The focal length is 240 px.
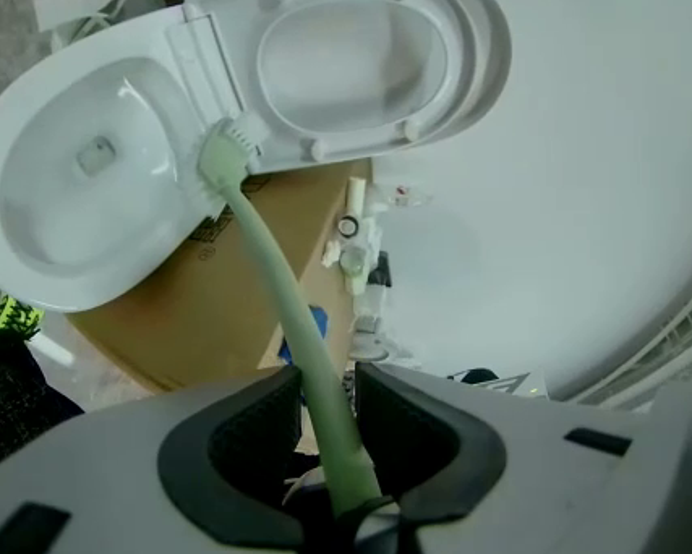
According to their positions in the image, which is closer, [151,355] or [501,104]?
[151,355]

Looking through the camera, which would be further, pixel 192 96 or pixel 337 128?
pixel 337 128

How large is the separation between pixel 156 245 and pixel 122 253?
62 millimetres

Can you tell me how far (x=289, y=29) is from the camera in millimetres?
305

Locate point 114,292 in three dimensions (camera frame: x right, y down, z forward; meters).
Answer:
(-0.358, 0.035, 0.293)

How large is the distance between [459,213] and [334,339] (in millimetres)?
587

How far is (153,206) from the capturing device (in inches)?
17.54

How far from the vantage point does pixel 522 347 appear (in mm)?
1347

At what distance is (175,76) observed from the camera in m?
0.294

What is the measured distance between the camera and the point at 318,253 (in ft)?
1.497

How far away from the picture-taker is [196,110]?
36.0cm

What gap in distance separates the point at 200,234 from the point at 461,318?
1238 millimetres

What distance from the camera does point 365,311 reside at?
921 millimetres

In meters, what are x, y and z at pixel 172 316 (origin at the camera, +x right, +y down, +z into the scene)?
(-0.284, 0.073, 0.353)

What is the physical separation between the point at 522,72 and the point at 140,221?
99.7 cm

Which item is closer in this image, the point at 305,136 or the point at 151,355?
the point at 151,355

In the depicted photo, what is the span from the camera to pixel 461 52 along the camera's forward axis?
30.3 cm

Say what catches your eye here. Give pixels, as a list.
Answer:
- brush handle [286,310]
